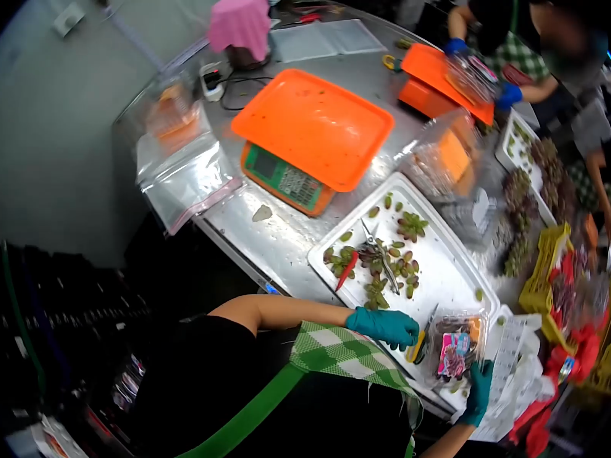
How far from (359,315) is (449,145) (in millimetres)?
417

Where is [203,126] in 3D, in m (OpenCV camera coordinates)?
(-0.296, -0.303, 0.594)

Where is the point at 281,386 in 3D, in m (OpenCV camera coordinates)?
(-0.018, 0.122, 0.151)

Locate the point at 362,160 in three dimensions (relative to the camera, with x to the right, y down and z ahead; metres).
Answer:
(0.115, -0.138, 0.447)

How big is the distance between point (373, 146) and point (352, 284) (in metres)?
0.298

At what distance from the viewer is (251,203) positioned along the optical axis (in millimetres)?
552

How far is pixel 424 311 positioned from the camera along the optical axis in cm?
48.4

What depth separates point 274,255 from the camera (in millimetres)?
533

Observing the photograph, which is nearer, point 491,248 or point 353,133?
point 353,133

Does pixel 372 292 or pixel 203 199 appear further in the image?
pixel 203 199

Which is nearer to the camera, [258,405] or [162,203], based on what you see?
[258,405]

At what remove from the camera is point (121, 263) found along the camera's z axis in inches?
44.72

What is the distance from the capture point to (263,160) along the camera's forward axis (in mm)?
504

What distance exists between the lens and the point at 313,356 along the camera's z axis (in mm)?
196

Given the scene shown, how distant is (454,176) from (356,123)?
0.817 feet

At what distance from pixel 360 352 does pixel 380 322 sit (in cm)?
12.4

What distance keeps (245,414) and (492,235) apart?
723 millimetres

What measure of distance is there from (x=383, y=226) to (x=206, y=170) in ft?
1.525

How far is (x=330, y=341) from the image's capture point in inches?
8.89

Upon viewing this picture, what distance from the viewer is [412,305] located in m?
0.487

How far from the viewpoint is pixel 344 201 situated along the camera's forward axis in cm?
55.1
